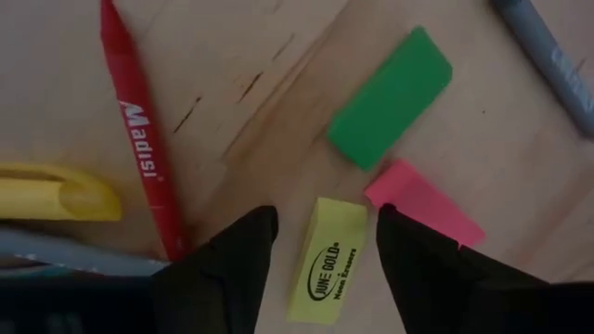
[request] To get my fingers lined up with the grey pen at <548, 56>, which way and how far do I move sideways? Use cm. Round it. Number only. Count right as positive.
[reply] 7
[request] What's the sideways correction so the jaws line up with the red pen at <139, 139>? Use cm. Round it. Number only. Use signs: + is right.
[reply] -5
[request] wrist cam: the grey pen at <548, 56> above or below the jaws' center line, how far
Use cm. Round it. Number only. Use signs: + is down.
[reply] -6
